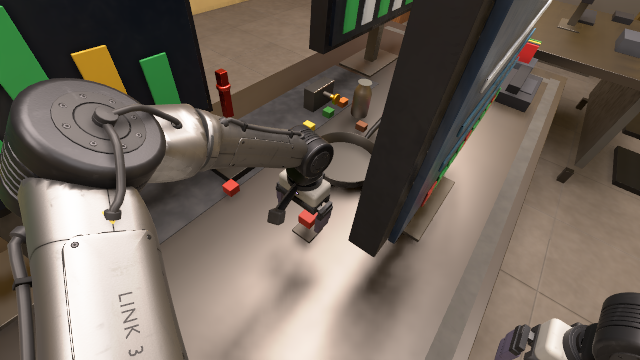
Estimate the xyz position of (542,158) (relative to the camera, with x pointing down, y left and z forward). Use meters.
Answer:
(-0.165, -1.706, 2.278)

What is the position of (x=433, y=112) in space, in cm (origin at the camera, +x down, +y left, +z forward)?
(-7.4, -12.5, 32.7)

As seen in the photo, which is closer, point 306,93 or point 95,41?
point 95,41

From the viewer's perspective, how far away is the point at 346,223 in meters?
0.819

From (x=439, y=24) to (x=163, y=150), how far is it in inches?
10.82

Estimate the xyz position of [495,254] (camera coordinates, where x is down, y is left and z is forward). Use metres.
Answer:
(0.198, -0.465, 0.788)

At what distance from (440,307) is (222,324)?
1.584 feet

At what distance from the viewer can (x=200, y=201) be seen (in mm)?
827

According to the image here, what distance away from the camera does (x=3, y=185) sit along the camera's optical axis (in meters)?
0.224

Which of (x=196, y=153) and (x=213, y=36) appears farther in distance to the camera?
(x=213, y=36)

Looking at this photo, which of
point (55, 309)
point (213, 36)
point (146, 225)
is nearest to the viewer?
point (55, 309)

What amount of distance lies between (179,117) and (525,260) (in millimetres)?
1920

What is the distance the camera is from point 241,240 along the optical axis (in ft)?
2.486

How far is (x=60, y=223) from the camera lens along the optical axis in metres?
0.193

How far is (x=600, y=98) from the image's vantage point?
232.9 centimetres

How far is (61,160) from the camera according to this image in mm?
198

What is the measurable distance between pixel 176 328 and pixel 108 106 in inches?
7.19

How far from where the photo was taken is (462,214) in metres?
0.873

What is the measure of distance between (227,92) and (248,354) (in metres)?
0.599

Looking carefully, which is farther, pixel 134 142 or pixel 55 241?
pixel 134 142

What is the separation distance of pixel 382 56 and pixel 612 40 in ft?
5.564

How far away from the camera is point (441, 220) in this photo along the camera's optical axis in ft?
2.795

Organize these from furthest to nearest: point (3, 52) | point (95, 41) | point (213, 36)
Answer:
1. point (213, 36)
2. point (95, 41)
3. point (3, 52)
